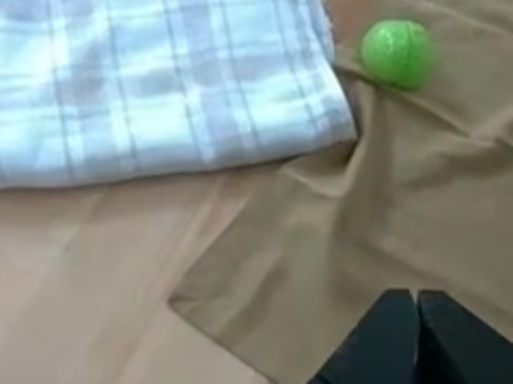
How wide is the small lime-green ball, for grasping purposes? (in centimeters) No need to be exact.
5
